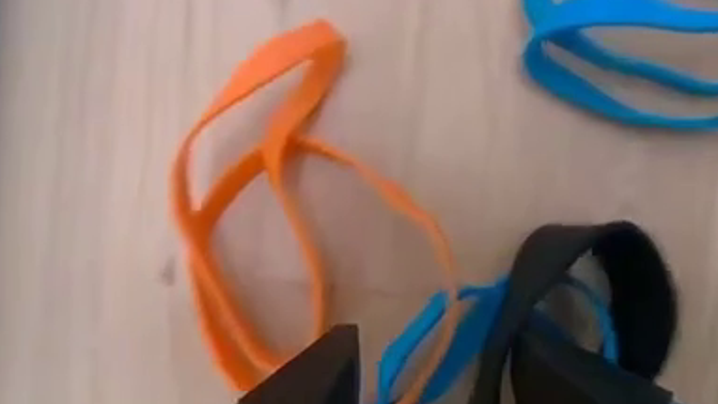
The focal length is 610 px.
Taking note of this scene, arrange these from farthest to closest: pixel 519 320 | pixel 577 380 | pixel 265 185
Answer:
1. pixel 265 185
2. pixel 519 320
3. pixel 577 380

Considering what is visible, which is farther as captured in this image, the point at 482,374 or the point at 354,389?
the point at 482,374

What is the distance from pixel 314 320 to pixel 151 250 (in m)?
0.038

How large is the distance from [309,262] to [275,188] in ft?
0.053

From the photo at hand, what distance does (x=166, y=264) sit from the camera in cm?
12.9

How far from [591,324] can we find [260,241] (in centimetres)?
7.0

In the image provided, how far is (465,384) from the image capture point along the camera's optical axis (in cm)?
12.2

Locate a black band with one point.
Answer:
(606, 294)

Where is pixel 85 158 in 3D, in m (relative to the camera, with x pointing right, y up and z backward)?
(-0.057, 0.009, -0.131)

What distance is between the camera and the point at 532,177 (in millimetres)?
123

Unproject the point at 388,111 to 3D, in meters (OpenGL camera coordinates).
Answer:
(0.006, 0.018, -0.127)

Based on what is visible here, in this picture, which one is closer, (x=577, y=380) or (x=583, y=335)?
(x=577, y=380)

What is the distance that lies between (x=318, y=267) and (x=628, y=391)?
0.066 m

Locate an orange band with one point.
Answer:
(258, 192)

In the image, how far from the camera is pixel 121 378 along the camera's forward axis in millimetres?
129

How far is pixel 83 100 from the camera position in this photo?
132 mm

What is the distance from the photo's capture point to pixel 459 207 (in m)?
0.124

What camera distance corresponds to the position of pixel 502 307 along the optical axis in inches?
4.55

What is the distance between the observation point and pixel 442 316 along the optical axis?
12.1 centimetres
